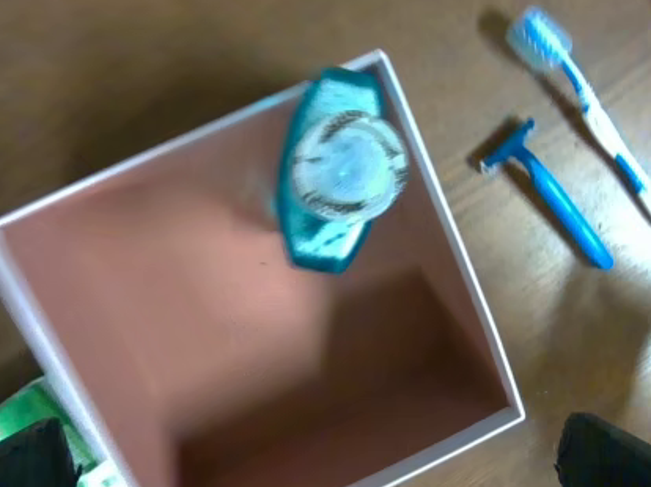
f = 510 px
To set a cup at the far left of the pair in the image, next to which object should it go, the green pack or the teal bottle @ column 338, row 168? Answer in JSON. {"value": "the green pack"}
If the gripper always grabs whichever remaining object is closest to the camera, would it grab the teal bottle @ column 338, row 168 earlier than the green pack? Answer in JSON. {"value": "yes"}
When painting this scene from back to front, would the teal bottle @ column 338, row 168 be painted after the green pack? Answer in JSON. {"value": "yes"}
With x growing to the right, is centre_x minus the green pack's x greater than zero? Answer in JSON. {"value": "yes"}
